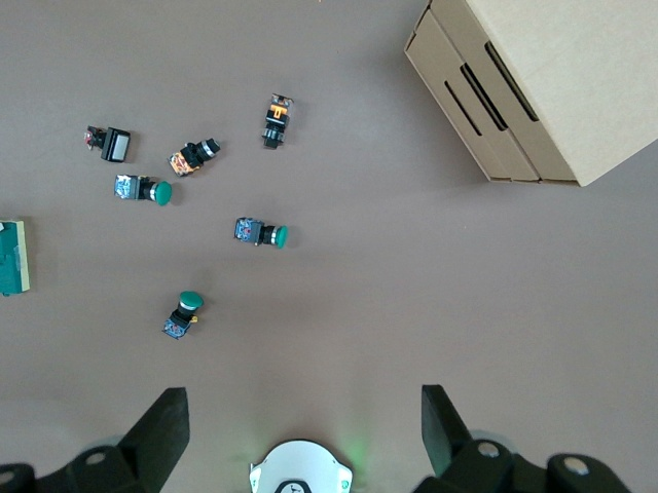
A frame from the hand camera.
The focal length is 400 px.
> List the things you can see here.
Small electrical parts, cream box with dark slots, teal object, black gripper fingers, white rounded device
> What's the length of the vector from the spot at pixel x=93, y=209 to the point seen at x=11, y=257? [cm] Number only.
15.2
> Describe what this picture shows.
A robot gripper looks down on a plain grey surface with several small electrical parts scattered about, a cream box in one corner and a teal object at the left edge.
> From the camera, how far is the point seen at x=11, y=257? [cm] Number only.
64.9
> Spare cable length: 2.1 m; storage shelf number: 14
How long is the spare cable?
2.1 m
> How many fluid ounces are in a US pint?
16 fluid ounces
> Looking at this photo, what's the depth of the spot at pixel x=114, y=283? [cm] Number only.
68.4
